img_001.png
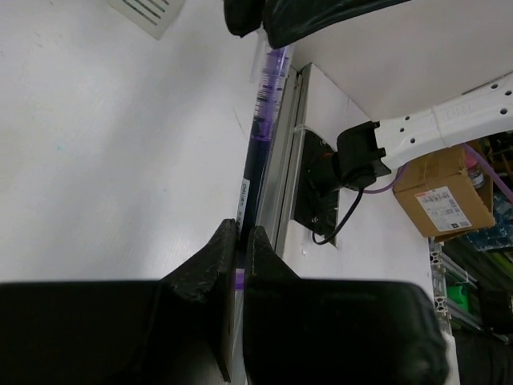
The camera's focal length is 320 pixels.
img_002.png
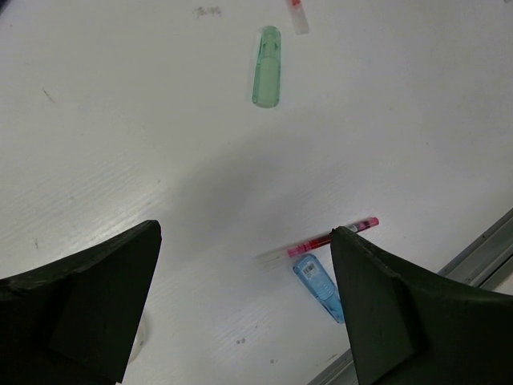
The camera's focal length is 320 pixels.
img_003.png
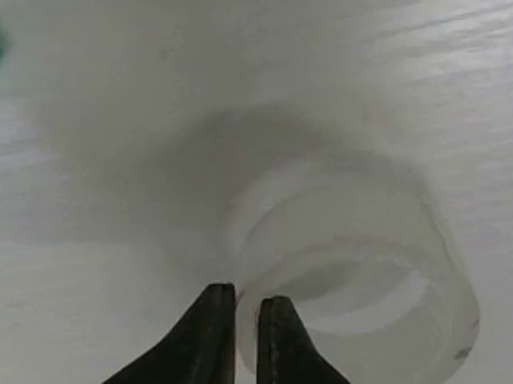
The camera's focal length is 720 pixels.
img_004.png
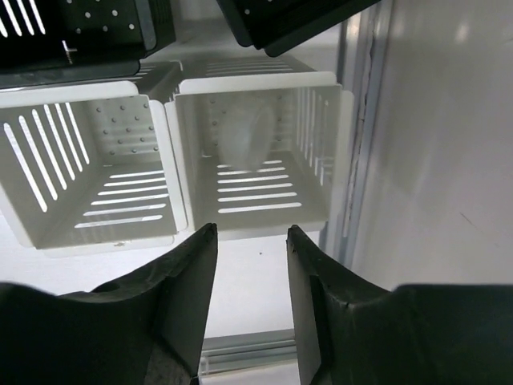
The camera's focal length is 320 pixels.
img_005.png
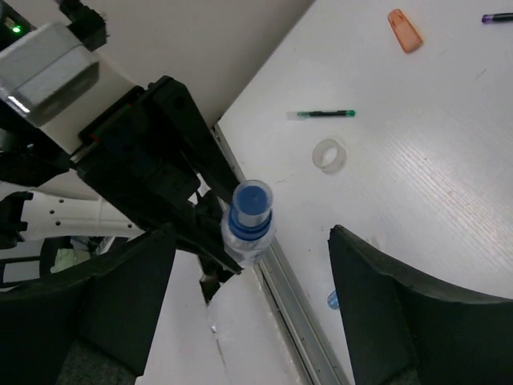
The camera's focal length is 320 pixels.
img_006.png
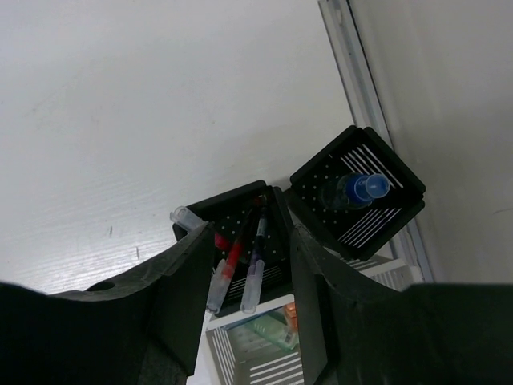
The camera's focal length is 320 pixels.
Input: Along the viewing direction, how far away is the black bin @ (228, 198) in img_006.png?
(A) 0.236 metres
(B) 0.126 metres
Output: (A)
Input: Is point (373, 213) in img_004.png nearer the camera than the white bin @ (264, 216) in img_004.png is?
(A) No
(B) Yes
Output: (A)
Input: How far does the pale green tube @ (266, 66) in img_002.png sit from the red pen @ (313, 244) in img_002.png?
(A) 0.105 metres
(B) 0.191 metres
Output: (B)
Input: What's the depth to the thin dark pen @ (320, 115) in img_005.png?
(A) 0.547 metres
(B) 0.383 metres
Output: (A)
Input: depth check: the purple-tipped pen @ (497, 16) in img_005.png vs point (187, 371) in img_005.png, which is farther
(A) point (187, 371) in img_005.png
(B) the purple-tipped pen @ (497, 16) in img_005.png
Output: (A)
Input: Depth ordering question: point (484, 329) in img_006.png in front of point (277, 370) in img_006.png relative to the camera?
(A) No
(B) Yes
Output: (B)
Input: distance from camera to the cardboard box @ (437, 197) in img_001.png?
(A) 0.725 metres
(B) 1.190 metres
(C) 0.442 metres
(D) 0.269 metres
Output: (A)
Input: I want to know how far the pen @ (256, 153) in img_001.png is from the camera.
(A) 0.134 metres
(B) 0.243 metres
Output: (A)
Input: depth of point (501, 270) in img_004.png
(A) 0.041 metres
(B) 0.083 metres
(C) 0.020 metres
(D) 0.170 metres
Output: (D)
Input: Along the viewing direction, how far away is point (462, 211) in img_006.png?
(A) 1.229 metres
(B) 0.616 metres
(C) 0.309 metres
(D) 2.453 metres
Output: (C)
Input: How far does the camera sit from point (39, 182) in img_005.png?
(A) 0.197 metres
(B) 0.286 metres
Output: (B)
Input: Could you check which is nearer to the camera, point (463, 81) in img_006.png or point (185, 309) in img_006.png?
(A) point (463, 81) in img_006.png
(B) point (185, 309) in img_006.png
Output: (B)
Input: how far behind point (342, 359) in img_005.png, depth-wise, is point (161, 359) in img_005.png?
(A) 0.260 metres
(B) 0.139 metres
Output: (A)
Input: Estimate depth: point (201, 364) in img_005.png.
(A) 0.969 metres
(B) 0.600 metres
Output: (B)
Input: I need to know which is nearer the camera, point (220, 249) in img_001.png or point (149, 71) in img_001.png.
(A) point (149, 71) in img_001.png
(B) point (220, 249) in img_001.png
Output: (B)
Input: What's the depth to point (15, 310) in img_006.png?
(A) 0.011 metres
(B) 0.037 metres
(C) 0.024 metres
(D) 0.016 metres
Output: (B)
